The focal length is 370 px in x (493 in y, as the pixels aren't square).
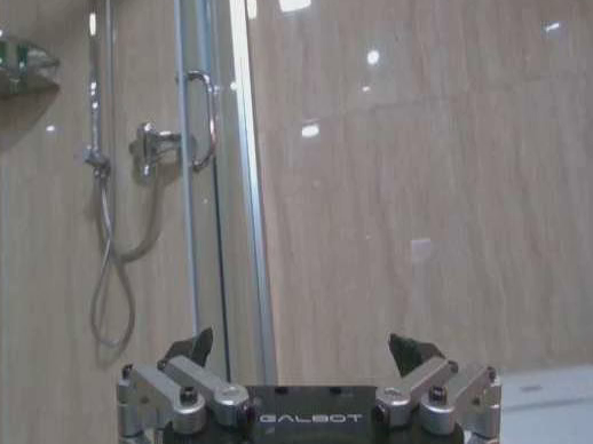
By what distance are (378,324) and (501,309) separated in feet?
0.93

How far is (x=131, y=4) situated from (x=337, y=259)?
0.76 m

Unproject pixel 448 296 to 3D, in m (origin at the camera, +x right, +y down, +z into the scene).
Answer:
(0.353, 0.132, 0.872)

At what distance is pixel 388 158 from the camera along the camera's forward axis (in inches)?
36.71

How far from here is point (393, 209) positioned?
91.3 centimetres

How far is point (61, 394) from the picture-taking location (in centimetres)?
90.3

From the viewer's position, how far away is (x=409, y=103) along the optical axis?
0.95 meters

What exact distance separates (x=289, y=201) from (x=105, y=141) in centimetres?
48.4

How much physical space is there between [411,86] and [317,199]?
12.82 inches

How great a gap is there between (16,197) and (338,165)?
2.798ft

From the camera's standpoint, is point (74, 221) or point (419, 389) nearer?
point (419, 389)

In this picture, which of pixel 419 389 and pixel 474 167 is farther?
pixel 474 167

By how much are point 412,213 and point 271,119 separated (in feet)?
1.30

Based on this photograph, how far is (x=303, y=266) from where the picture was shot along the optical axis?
911mm

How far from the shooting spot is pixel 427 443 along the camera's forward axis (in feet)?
0.38

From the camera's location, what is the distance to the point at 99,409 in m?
0.89

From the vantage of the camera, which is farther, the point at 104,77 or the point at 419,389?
the point at 104,77

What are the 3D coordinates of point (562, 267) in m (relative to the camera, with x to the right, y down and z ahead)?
(0.611, 0.078, 0.861)

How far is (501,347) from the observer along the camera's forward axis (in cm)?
84.4

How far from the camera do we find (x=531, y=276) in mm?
864

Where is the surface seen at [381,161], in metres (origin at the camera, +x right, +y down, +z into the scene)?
(0.210, -0.112, 0.932)
